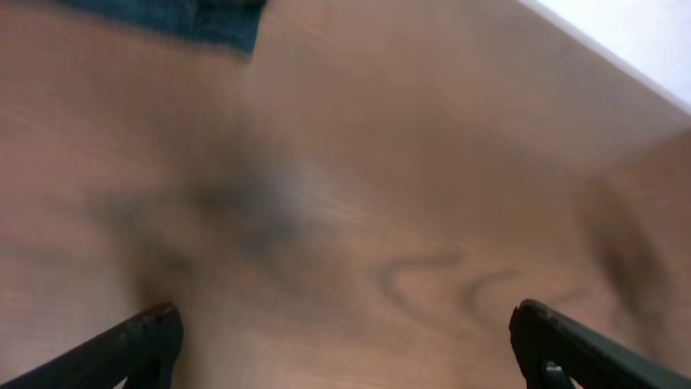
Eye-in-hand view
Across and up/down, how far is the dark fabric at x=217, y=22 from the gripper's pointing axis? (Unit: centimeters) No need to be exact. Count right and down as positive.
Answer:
-11, -7
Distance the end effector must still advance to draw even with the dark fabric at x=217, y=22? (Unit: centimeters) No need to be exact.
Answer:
25
